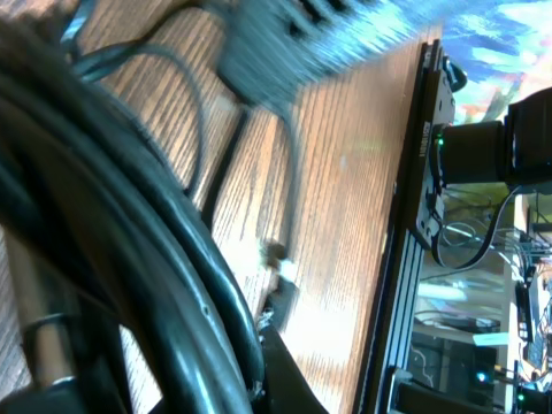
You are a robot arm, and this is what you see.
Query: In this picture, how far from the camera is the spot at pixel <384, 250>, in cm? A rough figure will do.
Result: Around 38 centimeters
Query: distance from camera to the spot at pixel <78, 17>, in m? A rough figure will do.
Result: Around 0.14 meters
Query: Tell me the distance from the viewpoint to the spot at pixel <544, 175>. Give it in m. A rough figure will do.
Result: Around 0.32 meters
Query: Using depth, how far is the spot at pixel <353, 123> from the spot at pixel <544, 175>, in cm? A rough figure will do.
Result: Around 16 centimeters
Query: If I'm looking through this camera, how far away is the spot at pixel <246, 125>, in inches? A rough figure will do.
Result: Around 9 inches
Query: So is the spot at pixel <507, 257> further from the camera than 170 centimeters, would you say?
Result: No
